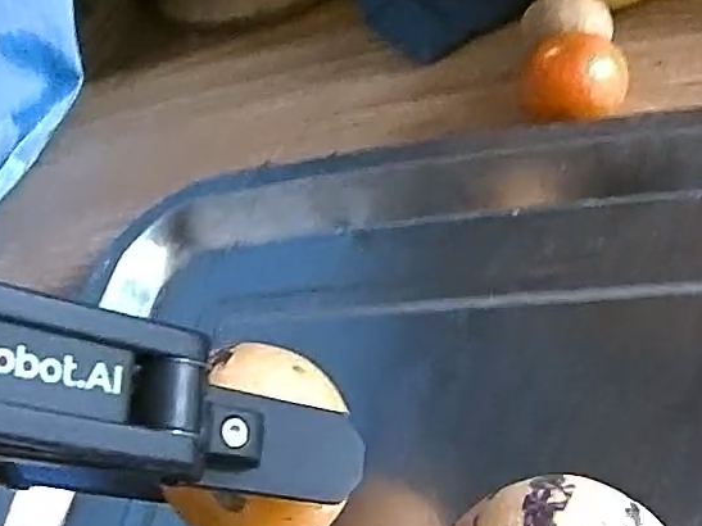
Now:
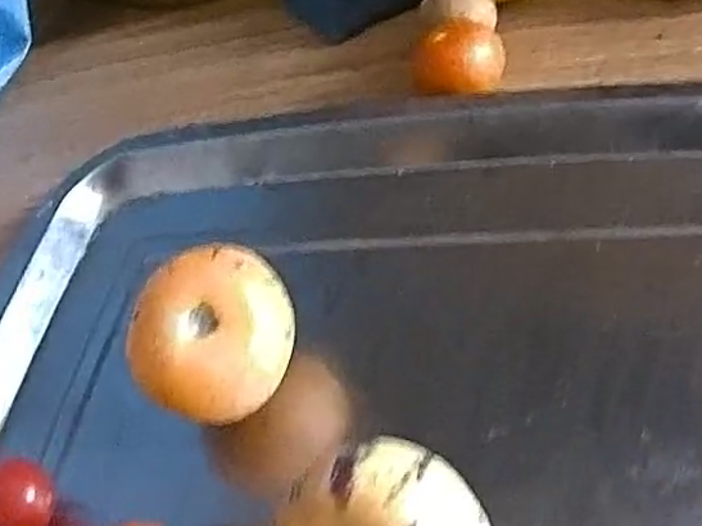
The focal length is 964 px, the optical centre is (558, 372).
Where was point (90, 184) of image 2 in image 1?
[152, 237]
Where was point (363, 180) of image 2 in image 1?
[472, 224]
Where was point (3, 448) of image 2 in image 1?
out of view
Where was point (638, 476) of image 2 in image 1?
out of view
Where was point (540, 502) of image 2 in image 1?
out of view
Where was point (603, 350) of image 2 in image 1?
out of view
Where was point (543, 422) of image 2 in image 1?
out of view
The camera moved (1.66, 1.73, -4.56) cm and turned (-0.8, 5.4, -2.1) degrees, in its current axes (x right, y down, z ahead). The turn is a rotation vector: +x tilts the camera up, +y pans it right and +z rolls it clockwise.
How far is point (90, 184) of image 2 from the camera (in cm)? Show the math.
Match in image 1: (152, 237)
Lens distortion: too large to triangulate
Estimated depth ~ 33.0 cm
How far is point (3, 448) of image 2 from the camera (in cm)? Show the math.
Match in image 1: out of view, so can't triangulate
Estimated depth ~ 27.6 cm
